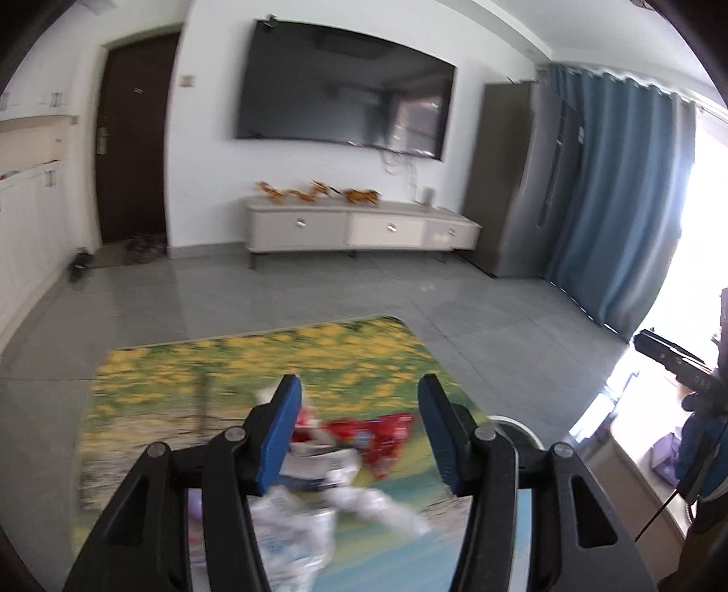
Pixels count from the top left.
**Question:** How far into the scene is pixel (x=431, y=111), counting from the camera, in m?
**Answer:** 1.732 metres

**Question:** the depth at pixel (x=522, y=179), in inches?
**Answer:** 67.6 inches

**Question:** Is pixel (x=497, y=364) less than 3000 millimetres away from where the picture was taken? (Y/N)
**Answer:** Y

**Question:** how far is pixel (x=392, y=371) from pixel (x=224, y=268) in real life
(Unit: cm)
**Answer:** 155.9 centimetres

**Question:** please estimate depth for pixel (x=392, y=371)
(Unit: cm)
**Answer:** 44.9 centimetres

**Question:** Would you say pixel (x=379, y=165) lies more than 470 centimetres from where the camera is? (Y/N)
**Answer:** N

